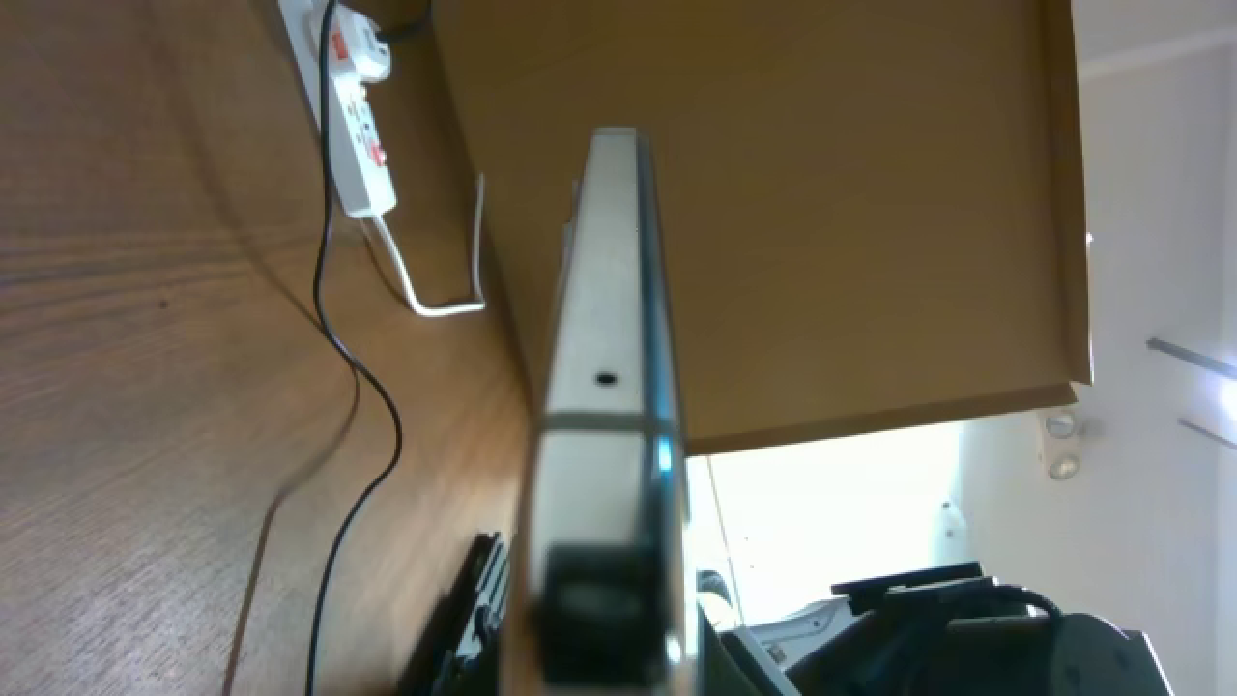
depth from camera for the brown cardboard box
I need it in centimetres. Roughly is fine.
about 84 centimetres
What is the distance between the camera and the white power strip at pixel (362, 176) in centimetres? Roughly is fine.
about 50 centimetres
